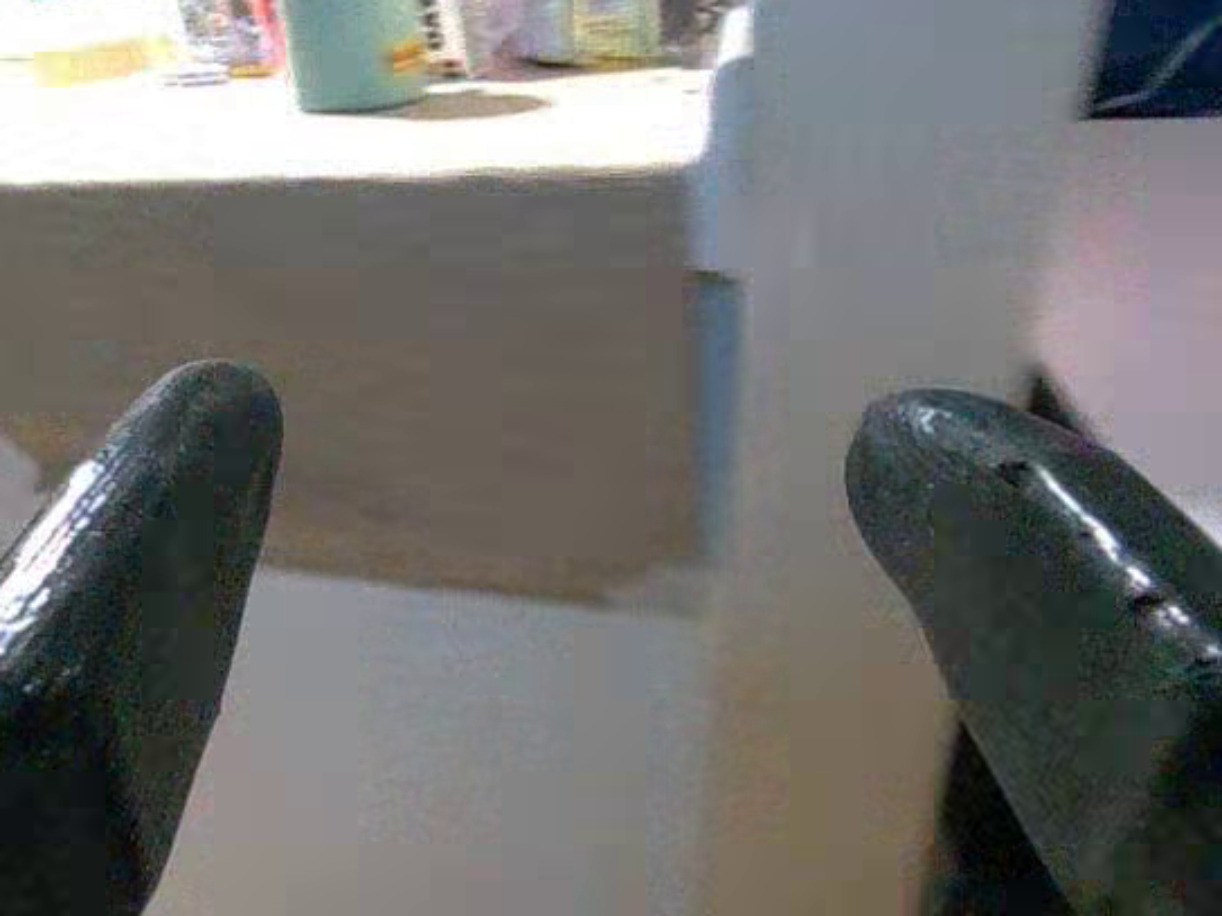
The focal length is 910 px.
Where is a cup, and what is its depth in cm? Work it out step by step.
Position in the image: (374, 28)
Edges: (285, 38), (416, 17)
Apparent size = √((416 - 285)² + (38 - 17)²) = 133 px
Real size ≈ 6.9 cm
Distance from the camera = focal length × real size / apparent size = 910 × 6.9 / 133 = 47.2 cm
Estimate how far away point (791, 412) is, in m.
0.314
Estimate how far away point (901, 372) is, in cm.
29.8
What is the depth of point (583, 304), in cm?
30.7
